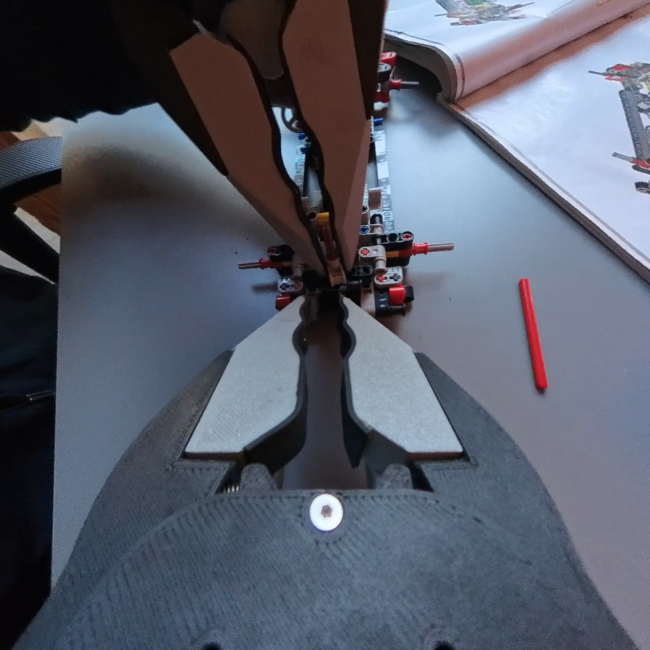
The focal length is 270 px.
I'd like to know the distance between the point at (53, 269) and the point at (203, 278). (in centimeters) Estimated: 43.0 cm.
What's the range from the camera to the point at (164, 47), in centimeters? About 9.5 cm from the camera.
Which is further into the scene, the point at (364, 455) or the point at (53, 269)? The point at (53, 269), I'd say.
